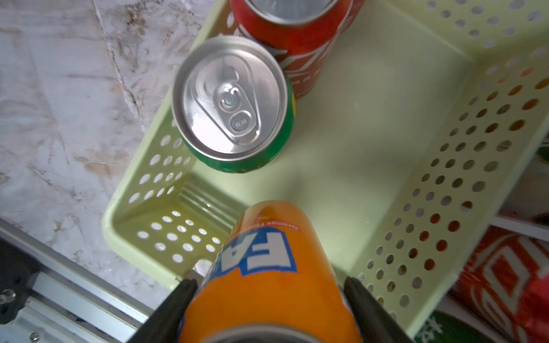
Can the camera see the orange can right now?
yes
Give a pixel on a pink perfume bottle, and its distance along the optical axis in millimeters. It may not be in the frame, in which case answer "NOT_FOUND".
NOT_FOUND
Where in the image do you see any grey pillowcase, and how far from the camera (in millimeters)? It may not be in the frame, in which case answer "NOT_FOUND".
NOT_FOUND
Pixel x=263, y=267 — depth? Reply in plain English.
Depth: 67 millimetres.
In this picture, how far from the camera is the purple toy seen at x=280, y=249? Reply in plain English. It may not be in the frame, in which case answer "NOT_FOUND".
NOT_FOUND
If I'm looking through this camera, how far away is pixel x=353, y=107? Reply in plain English.
Somewhere near 209 millimetres.
